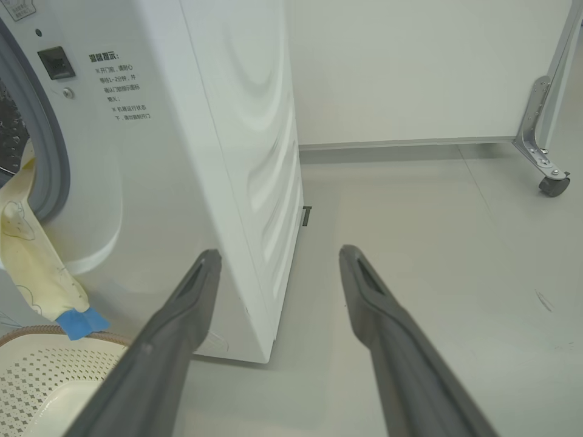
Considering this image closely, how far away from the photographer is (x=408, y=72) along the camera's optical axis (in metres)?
0.765

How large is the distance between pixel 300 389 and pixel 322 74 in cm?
72.0

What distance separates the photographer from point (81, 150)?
268 mm

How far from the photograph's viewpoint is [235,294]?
350 millimetres

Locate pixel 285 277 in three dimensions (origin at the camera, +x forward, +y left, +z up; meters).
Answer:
(0.575, 0.013, -0.113)

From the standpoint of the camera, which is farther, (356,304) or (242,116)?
(242,116)

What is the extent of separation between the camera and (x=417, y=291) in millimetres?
578

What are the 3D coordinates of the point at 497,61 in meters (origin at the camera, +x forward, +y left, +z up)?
(0.730, -0.500, 0.381)

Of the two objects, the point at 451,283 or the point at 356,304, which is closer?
the point at 356,304

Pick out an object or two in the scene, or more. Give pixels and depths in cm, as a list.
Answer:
- metal bracket [532, 115]: 79.8 cm
- white washing machine [233, 152]: 31.0 cm
- plain white partition [409, 67]: 75.7 cm
- printed notice [119, 85]: 20.2 cm

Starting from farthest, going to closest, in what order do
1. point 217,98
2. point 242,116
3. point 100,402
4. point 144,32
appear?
point 242,116 > point 217,98 > point 144,32 > point 100,402

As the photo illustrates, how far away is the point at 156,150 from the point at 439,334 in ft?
1.678

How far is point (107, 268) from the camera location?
1.175ft

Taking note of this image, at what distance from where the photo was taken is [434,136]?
2.845 ft

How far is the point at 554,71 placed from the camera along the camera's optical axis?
0.735 metres

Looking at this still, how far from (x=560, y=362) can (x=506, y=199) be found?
0.414m

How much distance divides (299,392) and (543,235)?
1.976 feet

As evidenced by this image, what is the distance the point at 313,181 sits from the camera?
35.55 inches
